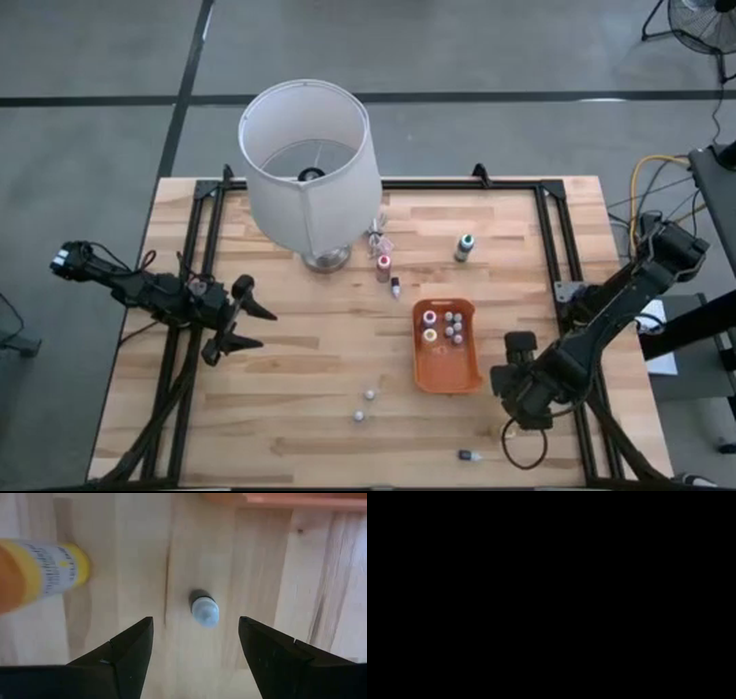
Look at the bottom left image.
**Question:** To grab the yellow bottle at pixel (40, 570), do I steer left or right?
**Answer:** Left.

